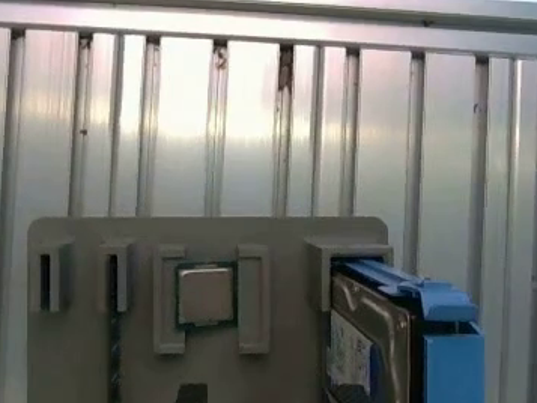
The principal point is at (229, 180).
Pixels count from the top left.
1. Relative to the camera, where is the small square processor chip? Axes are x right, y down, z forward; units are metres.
(-0.014, 0.064, 0.334)
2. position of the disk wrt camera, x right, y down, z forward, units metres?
(0.057, 0.063, 0.239)
